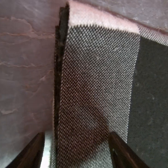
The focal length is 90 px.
- distance from camera to pixel column 0, row 155: 0.077 metres.
- distance from camera to the scarf @ column 96, row 79: 0.090 metres.
- distance from camera to pixel column 79, row 125: 0.087 metres.
- distance from camera to pixel column 167, row 97: 0.124 metres.
- distance from camera to pixel column 125, row 107: 0.103 metres.
- distance from camera to pixel column 68, row 62: 0.082 metres.
- lens-to-pixel column 34, row 146 distance: 0.073 metres.
